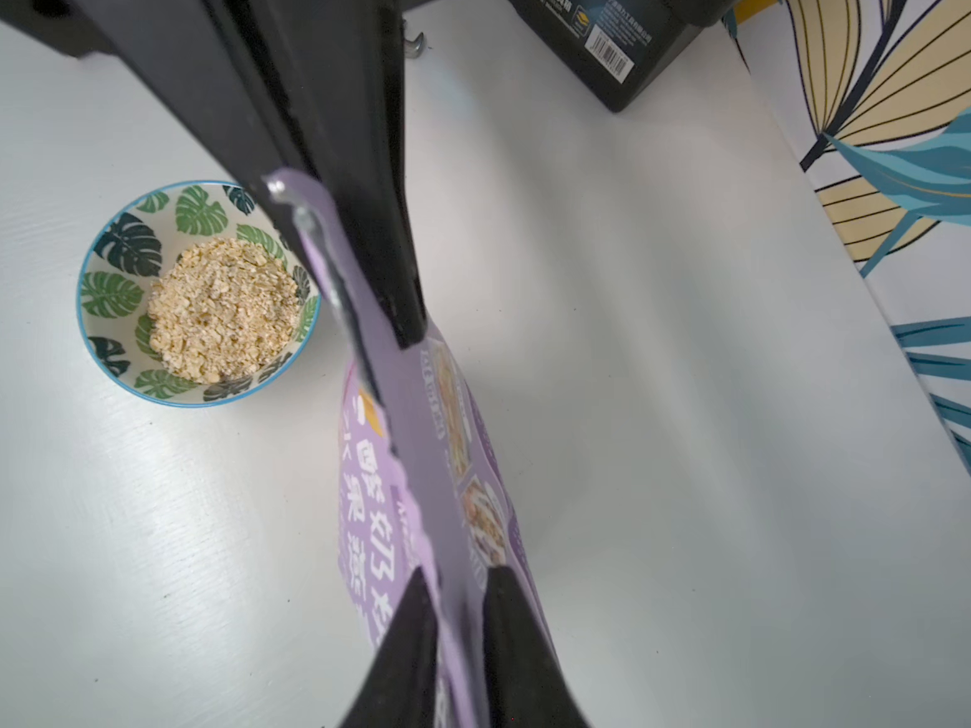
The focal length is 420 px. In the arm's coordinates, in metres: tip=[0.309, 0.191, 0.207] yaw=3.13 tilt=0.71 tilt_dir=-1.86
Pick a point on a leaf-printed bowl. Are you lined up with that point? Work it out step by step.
Leaf-printed bowl: at (182, 215)
Spot straight below the gripper: (465, 586)
Error right in the image ≈ -0.136 m
Error up in the image ≈ 0.152 m
Image right, in the arm's axes = (cos(yaw), sin(yaw)) = (cos(3.13), sin(3.13)) = (-1.000, 0.012)
Image up, in the arm's axes = (-sin(yaw), cos(yaw)) = (-0.012, -1.000)
Move = error right × image right + error up × image up = -0.136 × (-1.000, 0.012) + 0.152 × (-0.012, -1.000) = (0.134, -0.154) m
Goal = tip + move = (0.309, 0.191) + (0.134, -0.154) = (0.443, 0.037) m
Length of the move = √(0.134² + (-0.154)²) = 0.204 m
Lined up (within 0.02 m)? 0.204 ≥ 0.02, so no
